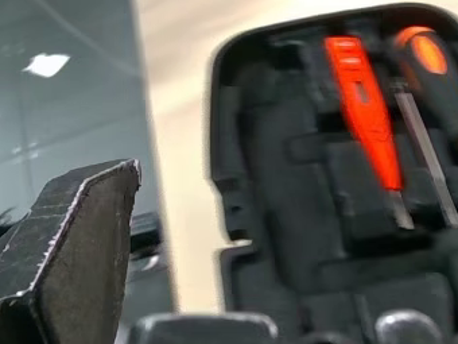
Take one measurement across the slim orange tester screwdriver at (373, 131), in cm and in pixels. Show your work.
Physical size ≈ 1.8 cm
Edge pixels: (355, 137), (391, 127)
Size in pixels = √((391 - 355)² + (137 - 127)²) = 37 px
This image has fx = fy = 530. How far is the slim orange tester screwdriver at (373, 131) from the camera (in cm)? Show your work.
Distance from the camera = focal length × physical size / size in pixels = 530 × 1.8 / 37 = 25.8 cm
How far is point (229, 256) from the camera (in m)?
0.206
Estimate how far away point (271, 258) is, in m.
0.211
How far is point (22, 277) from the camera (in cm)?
6.0
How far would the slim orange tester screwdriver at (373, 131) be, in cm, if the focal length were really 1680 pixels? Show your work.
Distance from the camera = focal length × physical size / size in pixels = 1680 × 1.8 / 37 = 81.7 cm
